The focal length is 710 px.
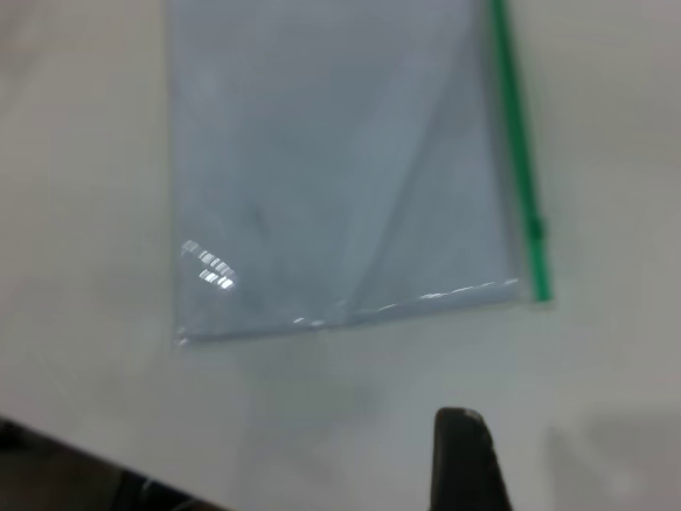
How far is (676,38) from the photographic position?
391 millimetres

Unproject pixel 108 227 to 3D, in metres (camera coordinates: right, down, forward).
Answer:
(-0.152, -0.018, 0.464)

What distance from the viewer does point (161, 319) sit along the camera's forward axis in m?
0.436

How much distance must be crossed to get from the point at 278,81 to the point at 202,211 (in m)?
0.095

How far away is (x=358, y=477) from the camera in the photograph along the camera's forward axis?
0.378 meters

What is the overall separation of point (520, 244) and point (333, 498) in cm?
16.9

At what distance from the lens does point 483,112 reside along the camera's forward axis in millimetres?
410

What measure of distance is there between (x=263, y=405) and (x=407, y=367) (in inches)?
3.37

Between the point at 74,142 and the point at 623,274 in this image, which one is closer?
the point at 623,274

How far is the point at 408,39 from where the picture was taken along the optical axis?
1.427 ft

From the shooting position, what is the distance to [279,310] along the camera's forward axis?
41.4cm

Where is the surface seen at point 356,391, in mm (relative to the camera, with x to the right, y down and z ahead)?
(9, 75, 390)

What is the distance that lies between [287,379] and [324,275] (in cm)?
6.3

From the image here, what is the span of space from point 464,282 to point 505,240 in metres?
0.031

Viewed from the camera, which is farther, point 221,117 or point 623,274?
point 221,117

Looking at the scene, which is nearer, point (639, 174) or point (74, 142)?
point (639, 174)

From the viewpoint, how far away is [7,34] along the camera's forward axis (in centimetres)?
52.8

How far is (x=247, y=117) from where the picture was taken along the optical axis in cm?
45.3

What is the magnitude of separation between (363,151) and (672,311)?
0.612ft

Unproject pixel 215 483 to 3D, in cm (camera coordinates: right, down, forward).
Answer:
(-7.1, 12.9, 40.1)

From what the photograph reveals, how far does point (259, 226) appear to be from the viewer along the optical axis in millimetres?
431
